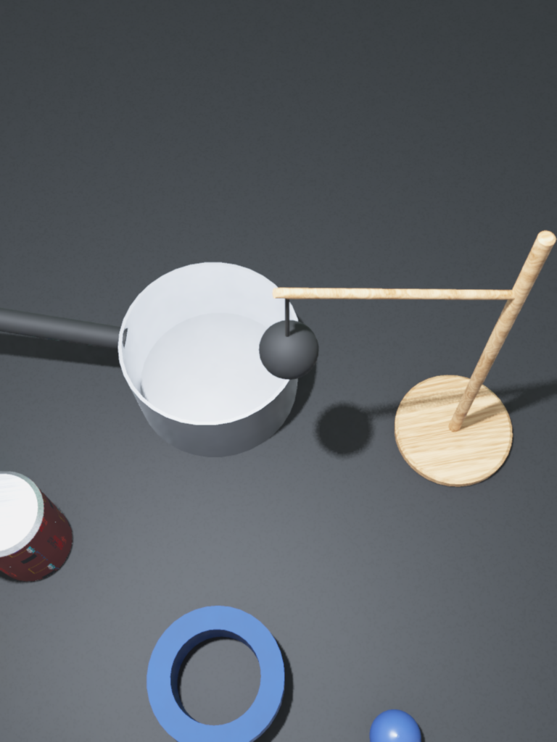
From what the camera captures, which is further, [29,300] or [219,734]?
[29,300]

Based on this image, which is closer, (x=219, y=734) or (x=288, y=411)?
(x=219, y=734)

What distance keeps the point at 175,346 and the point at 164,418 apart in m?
0.140

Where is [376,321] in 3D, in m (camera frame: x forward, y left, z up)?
(0.892, -0.104, 0.053)

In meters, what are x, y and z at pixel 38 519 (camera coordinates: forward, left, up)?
(0.695, 0.200, -0.123)

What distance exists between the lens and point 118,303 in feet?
2.971

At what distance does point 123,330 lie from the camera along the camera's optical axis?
0.784 m

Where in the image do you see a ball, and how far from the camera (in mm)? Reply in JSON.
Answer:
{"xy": [289, 350], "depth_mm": 573}

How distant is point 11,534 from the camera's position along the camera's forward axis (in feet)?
2.257

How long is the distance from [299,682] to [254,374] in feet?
0.993

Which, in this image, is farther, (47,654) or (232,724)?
(47,654)

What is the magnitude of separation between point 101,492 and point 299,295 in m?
0.384

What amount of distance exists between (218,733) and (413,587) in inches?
8.62

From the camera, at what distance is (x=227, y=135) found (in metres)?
1.001

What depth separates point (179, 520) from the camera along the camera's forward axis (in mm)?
803

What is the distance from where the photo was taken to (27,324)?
0.772 m

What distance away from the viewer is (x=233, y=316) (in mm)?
892

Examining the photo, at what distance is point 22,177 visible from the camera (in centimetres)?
97.9

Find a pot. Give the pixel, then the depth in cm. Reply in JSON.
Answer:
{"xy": [191, 356], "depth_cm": 87.3}
